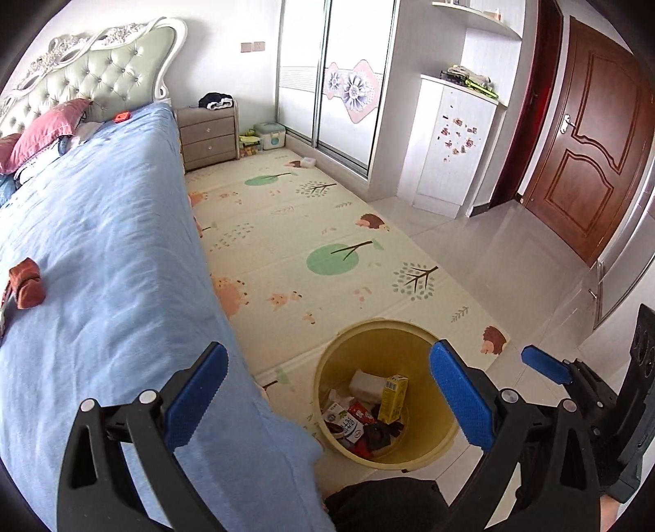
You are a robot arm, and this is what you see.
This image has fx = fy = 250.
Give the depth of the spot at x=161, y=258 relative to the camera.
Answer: Estimated at 223mm.
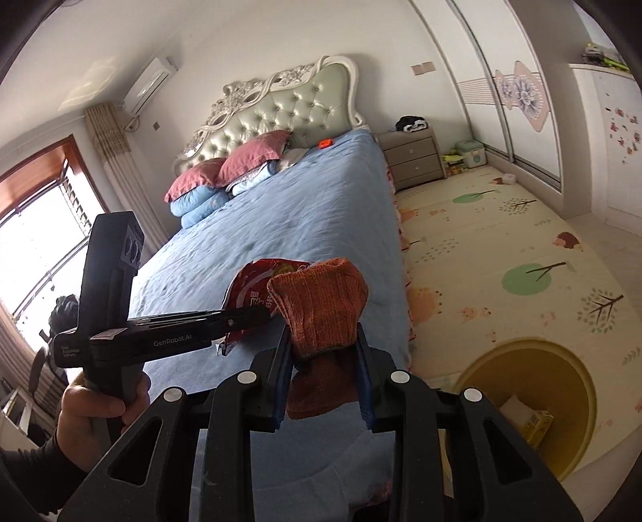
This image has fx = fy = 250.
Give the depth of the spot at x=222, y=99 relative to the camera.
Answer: Estimated at 1751mm.
